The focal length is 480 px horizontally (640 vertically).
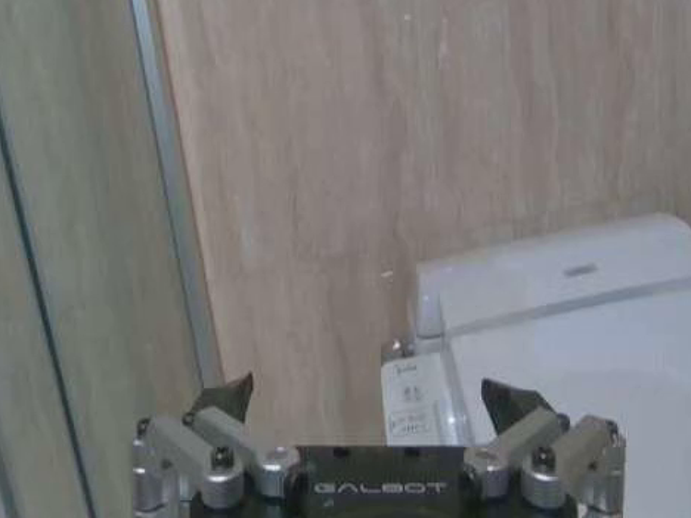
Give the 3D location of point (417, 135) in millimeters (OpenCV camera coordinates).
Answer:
(128, -165, 852)

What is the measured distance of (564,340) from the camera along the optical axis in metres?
0.56

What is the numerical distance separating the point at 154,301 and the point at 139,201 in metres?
0.14

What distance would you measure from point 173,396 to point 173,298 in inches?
5.20

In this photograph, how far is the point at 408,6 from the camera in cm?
80.5

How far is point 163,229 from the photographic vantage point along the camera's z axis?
862mm

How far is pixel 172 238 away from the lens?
864 mm

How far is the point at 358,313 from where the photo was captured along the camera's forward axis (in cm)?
91.9

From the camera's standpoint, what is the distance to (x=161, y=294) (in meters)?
0.87

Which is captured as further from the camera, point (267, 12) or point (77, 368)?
point (77, 368)

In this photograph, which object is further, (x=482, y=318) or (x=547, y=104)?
(x=547, y=104)

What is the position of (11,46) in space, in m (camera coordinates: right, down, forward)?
(-0.578, -0.276, 0.833)

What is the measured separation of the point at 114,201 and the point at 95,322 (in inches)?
6.84

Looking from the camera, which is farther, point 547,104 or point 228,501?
point 547,104

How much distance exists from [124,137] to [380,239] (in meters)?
0.47

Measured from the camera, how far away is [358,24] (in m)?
0.81

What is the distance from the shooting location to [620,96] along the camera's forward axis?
839mm

